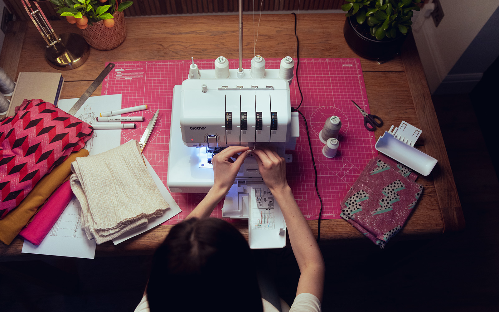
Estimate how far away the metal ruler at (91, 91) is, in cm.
159.2
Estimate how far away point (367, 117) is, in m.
1.565
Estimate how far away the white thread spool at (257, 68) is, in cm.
121.7
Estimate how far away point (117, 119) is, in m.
1.516
